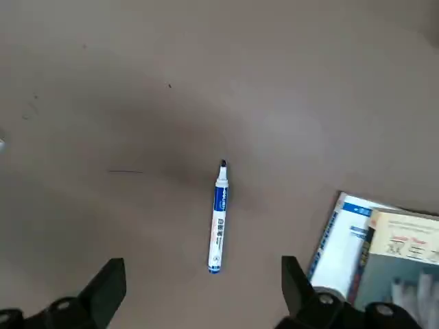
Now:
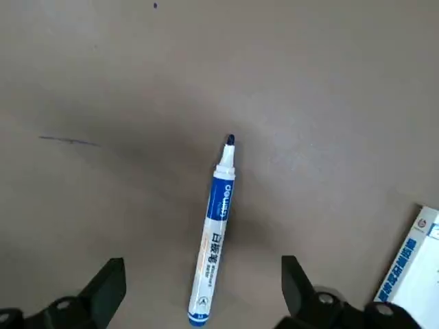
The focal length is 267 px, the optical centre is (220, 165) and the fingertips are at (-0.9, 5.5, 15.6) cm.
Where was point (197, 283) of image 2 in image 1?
[211, 248]
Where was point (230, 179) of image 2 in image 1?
[225, 186]
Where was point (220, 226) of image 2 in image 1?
[222, 214]
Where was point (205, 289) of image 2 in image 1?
[217, 251]
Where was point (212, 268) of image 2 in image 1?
[219, 239]
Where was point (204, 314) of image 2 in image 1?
[217, 266]
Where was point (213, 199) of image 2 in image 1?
[216, 199]
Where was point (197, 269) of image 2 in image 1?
[211, 240]
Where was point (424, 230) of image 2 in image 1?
[341, 206]
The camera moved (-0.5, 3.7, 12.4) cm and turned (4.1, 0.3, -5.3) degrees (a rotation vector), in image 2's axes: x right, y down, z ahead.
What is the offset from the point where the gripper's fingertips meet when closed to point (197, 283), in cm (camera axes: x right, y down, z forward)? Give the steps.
Same point in image 1: (211, 248)
Lens distortion: small
Corrected for the turn = (211, 248) rotated by (-4.1, -0.3, 5.3) degrees = (201, 268)
Disparity in y = 268 − 283 = -15 px
Pixels from centre = 268 − 165 = 103 px
Depth = (focal length × move down − pixels from centre × move ahead) / disparity = (267 × 3.7 − 103 × 12.4) / (-15) = (987.9 − 1277.2) / (-15) = -289.3 / (-15) = 19.3 cm
Right of the camera = (x − centre x) × depth / focal length = (197 − 220) × 19.3 / 267 = -1.7 cm
Down from the camera = (y − centre y) × depth / focal length = (283 − 165) × 19.3 / 267 = 8.5 cm
From the fingertips = (right, down, depth) − fingertips = (-1.7, 8.5, 19.3) − (-0.9, 5.5, 15.6) = (-0.8, 3.0, 3.7) cm
Between the fingers? no
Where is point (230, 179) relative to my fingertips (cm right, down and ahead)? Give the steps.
Same point in image 1: (225, 186)
Lens distortion: small
Corrected for the turn = (225, 186) rotated by (-4.1, -0.3, 5.3) degrees = (221, 206)
Disparity in y = 206 − 179 = 27 px
Pixels from centre = 206 − 165 = 41 px
Depth = (focal length × move down − pixels from centre × move ahead) / disparity = (267 × 3.7 − 41 × 12.4) / 27 = (987.9 − 508.4) / 27 = 479.5 / 27 = 17.8 cm
Right of the camera = (x − centre x) × depth / focal length = (230 − 220) × 17.8 / 267 = 0.7 cm
Down from the camera = (y − centre y) × depth / focal length = (179 − 165) × 17.8 / 267 = 0.9 cm
From the fingertips = (right, down, depth) − fingertips = (0.7, 0.9, 17.8) − (-0.9, 5.5, 15.6) = (1.6, -4.6, 2.2) cm
Between the fingers? no
